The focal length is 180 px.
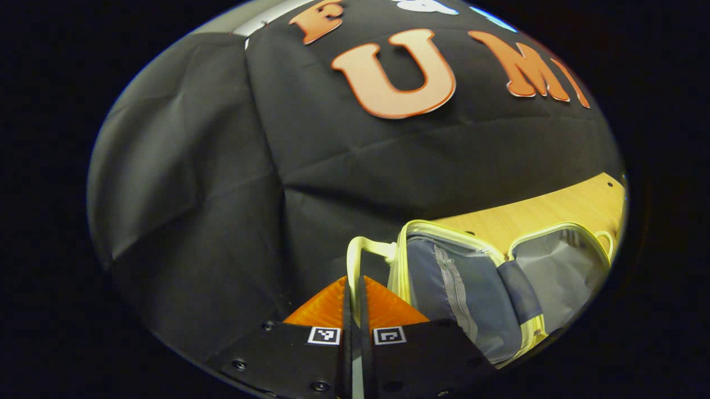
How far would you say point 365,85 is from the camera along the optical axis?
0.412m

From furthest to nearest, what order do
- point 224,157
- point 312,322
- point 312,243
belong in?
point 312,243 > point 224,157 > point 312,322

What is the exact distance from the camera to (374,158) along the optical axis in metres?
0.499

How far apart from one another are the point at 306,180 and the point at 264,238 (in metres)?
0.245

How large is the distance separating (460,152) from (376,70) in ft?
1.170

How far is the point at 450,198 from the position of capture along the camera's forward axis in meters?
0.501

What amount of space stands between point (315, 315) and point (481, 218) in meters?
0.548

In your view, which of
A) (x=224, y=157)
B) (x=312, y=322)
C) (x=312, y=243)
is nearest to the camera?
(x=312, y=322)

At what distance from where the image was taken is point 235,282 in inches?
14.14

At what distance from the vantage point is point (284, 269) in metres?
0.493

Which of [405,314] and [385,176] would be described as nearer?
[405,314]

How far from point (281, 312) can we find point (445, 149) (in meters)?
0.735

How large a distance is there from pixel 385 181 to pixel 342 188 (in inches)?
5.24

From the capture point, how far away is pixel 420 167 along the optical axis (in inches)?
19.02

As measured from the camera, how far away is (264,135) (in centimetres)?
50.6

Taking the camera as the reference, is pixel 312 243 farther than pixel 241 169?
Yes

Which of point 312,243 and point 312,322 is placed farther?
point 312,243

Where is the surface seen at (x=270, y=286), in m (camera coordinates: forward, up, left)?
(0.435, -0.299, 0.255)

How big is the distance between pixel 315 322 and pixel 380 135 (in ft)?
1.621

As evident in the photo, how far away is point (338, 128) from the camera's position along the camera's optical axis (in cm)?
48.3

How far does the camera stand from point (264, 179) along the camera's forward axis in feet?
1.677

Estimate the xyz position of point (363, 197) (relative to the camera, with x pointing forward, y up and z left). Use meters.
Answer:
(0.557, 0.006, -0.026)

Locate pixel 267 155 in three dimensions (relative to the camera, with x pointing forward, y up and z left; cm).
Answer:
(51.9, 16.4, 28.5)
